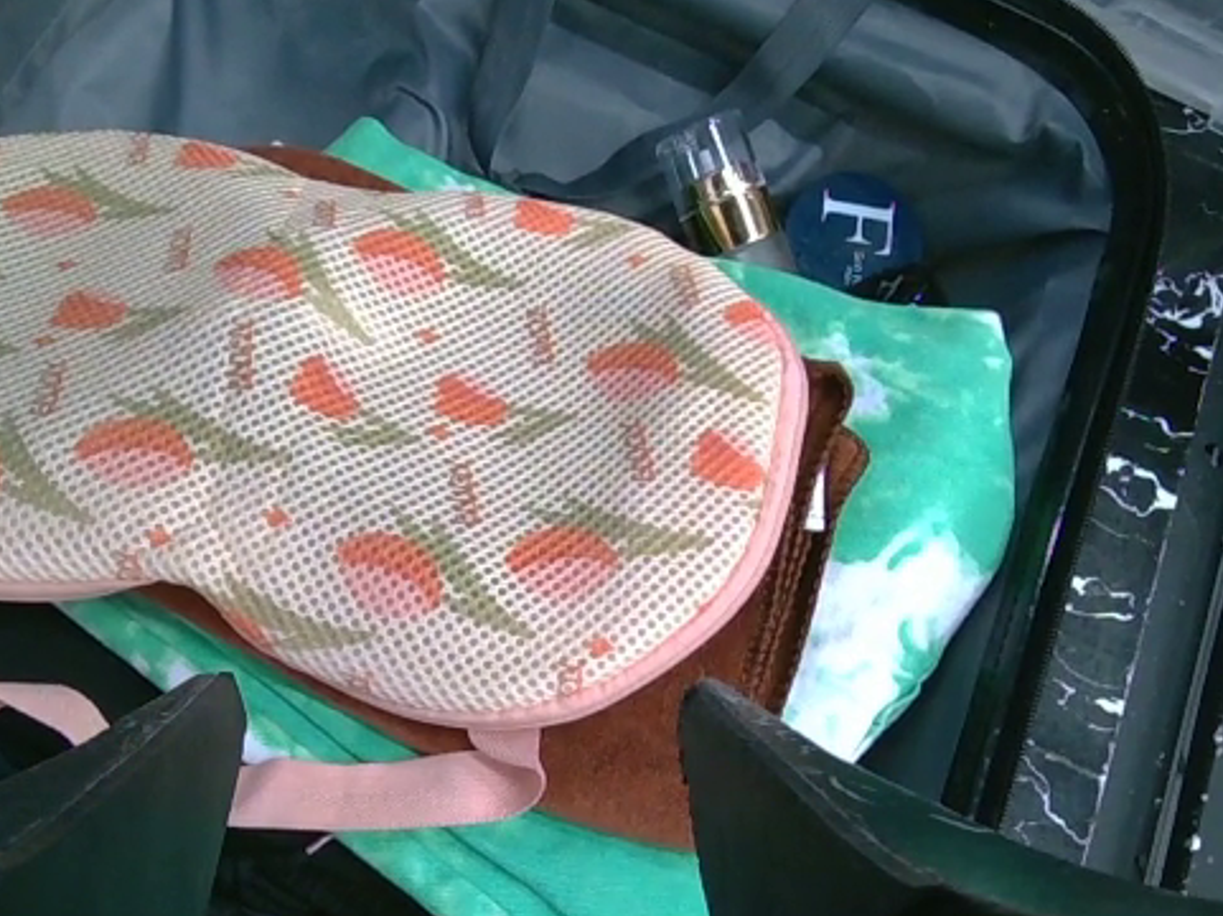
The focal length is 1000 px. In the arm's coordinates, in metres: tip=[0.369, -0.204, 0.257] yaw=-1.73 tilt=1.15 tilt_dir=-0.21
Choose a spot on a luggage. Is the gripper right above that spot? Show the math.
Luggage: pixel (942, 77)
Spot straight below the gripper: (406, 780)
Error right in the image ≈ 0.198 m
Error up in the image ≈ 0.270 m
Image right, in the arm's axes = (cos(yaw), sin(yaw)) = (cos(-1.73), sin(-1.73)) = (-0.159, -0.987)
Image up, in the arm's axes = (-sin(yaw), cos(yaw)) = (0.987, -0.159)
Move = error right × image right + error up × image up = 0.198 × (-0.159, -0.987) + 0.270 × (0.987, -0.159) = (0.235, -0.238) m
Target = tip + move = (0.369, -0.204) + (0.235, -0.238) = (0.604, -0.442) m
Distance to move = √(0.235² + (-0.238)²) = 0.334 m
Lined up (within 0.02 m)? 0.334 ≥ 0.02, so no
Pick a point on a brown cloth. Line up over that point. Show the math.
Brown cloth: pixel (608, 759)
Spot straight below the gripper: (406, 780)
Error right in the image ≈ 0.056 m
Error up in the image ≈ 0.007 m
Image right, in the arm's axes = (cos(yaw), sin(yaw)) = (cos(-1.73), sin(-1.73)) = (-0.159, -0.987)
Image up, in the arm's axes = (-sin(yaw), cos(yaw)) = (0.987, -0.159)
Move = error right × image right + error up × image up = 0.056 × (-0.159, -0.987) + 0.007 × (0.987, -0.159) = (-0.002, -0.056) m
Target = tip + move = (0.369, -0.204) + (-0.002, -0.056) = (0.367, -0.260) m
Distance to move = √((-0.002)² + (-0.056)²) = 0.056 m
Lined up before the move (within 0.02 m)? 0.056 ≥ 0.02, so no
